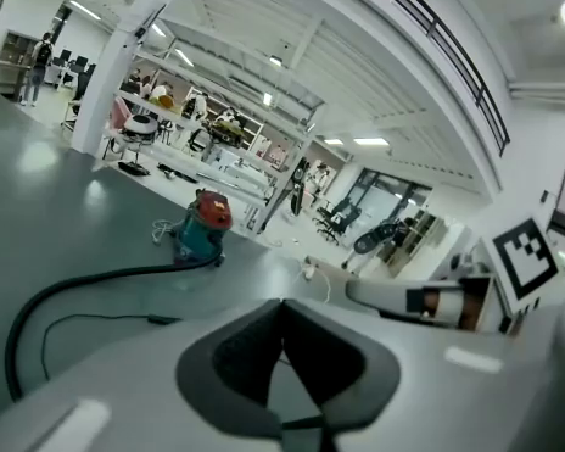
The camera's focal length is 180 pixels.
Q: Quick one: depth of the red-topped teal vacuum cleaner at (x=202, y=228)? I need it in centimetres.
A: 106.2 cm.
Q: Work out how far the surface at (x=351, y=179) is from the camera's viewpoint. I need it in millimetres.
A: 5110 mm.
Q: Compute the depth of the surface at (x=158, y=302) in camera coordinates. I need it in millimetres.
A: 781 mm.
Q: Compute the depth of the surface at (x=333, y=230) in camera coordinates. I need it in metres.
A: 4.688 m.
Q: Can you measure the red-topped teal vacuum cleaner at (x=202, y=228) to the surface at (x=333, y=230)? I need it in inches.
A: 159.4 in.
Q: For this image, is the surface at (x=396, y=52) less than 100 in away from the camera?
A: Yes.
